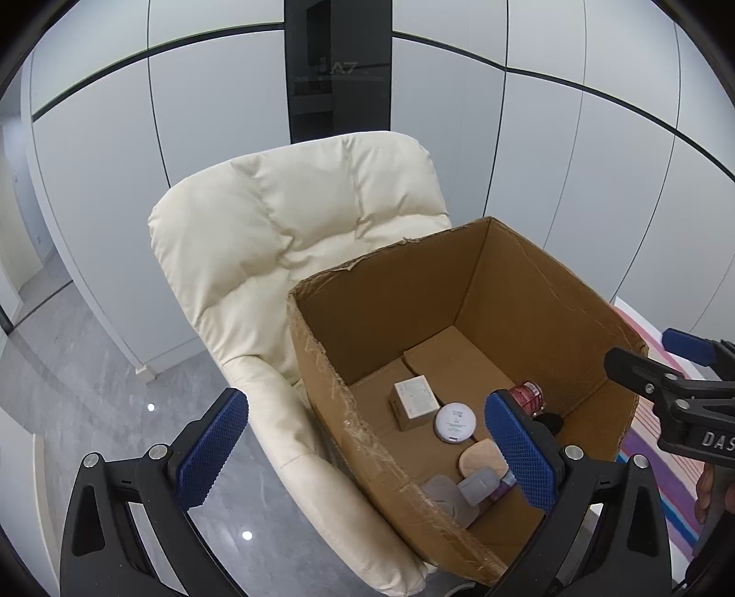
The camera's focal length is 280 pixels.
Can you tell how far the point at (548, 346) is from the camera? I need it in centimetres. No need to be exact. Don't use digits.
thirty-three centimetres
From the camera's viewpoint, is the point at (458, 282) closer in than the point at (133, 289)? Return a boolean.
true
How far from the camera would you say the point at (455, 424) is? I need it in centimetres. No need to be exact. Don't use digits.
thirty-four centimetres
